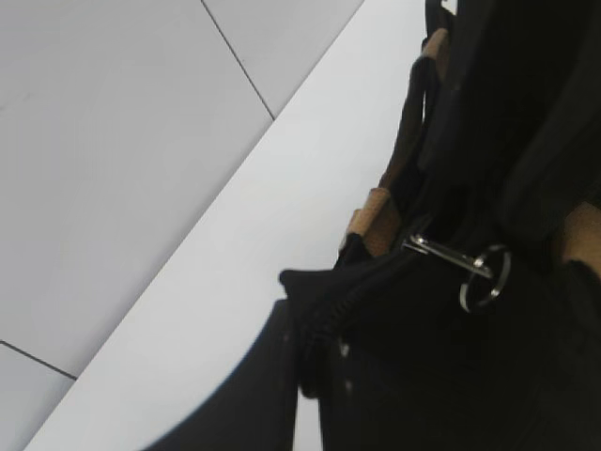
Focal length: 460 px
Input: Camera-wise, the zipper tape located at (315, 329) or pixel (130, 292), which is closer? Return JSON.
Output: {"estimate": "zipper tape located at (315, 329)"}
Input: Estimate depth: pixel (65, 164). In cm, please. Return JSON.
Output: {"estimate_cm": 42.3}
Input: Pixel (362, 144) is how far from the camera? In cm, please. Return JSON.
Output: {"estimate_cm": 48.0}
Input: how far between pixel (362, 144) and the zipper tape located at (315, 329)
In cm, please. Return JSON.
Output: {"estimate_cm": 39.6}
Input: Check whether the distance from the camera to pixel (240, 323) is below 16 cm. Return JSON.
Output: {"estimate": false}
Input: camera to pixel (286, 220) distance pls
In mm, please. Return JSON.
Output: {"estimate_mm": 456}
